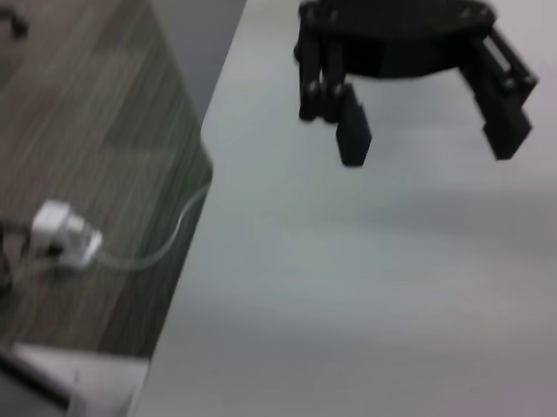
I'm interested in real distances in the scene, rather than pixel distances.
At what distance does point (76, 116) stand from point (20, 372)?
1.299 metres

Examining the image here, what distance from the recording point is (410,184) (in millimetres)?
372

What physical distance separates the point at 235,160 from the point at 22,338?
1059mm

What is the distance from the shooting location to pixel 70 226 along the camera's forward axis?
4.310 feet

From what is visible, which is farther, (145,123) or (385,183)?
(145,123)

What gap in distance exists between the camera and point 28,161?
162.1cm

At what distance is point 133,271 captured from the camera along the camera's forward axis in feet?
4.327

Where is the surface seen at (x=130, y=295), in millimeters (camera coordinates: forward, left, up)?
(1273, 371, -207)

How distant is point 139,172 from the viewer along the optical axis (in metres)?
1.533

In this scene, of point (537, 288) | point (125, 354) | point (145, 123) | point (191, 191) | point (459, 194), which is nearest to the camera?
point (537, 288)

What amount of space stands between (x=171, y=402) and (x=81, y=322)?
1.042 meters

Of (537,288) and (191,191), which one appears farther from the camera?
(191,191)

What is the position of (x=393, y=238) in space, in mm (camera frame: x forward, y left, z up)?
(345, -72, -19)

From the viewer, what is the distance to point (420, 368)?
0.290 meters

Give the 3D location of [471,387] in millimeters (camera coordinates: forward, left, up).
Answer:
(280, -98, -94)

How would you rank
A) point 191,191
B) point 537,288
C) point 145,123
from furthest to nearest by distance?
point 145,123 > point 191,191 > point 537,288

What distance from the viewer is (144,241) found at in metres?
1.376

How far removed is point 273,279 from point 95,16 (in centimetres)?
205.4

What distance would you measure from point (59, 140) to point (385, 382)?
1.595 meters

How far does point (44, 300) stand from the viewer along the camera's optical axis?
4.255ft

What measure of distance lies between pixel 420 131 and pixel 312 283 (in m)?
0.154

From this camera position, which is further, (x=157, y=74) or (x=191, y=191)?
(x=157, y=74)

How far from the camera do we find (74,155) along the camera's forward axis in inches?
63.23
